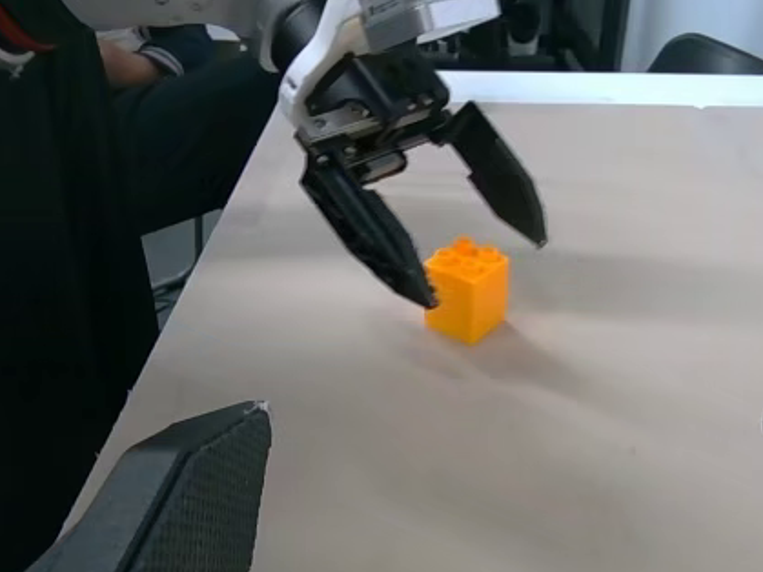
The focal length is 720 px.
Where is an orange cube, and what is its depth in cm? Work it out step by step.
Position in the image: (467, 272)
Edges: (467, 237), (467, 341)
Size in pixels = 341 − 237 = 104 px
Physical size ≈ 4.9 cm
Distance from the camera = focal length × physical size ÷ size in pixels = 720 × 4.9 ÷ 104 = 33.9 cm
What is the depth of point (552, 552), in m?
0.244
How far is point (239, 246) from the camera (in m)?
0.426
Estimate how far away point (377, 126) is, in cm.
29.3
